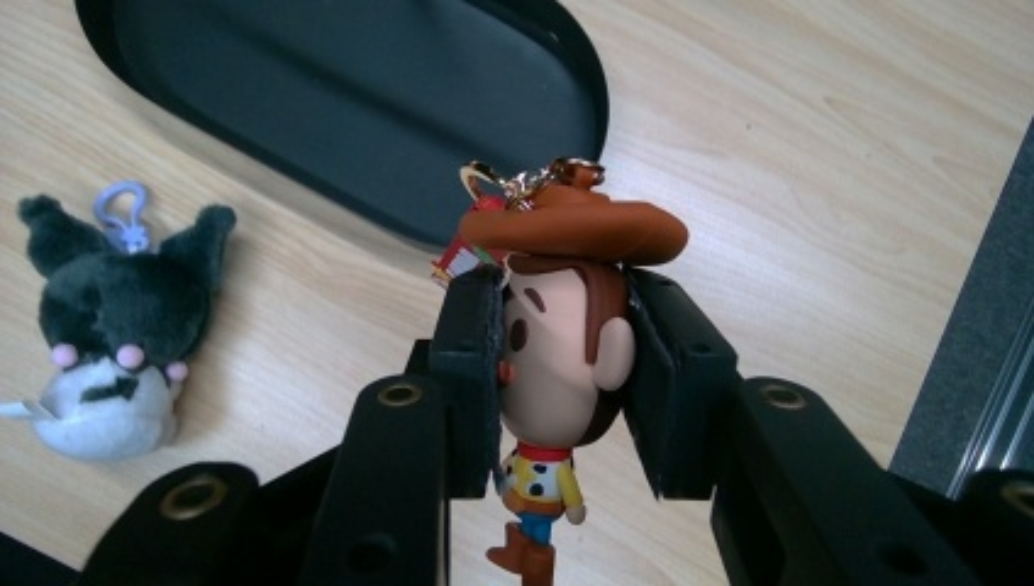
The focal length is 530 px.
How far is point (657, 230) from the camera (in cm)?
8.8
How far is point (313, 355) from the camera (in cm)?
28.9
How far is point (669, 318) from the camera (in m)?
0.084
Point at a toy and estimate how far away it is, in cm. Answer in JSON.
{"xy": [128, 294], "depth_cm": 24.3}
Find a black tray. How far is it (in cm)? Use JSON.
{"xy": [367, 91], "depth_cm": 30.2}
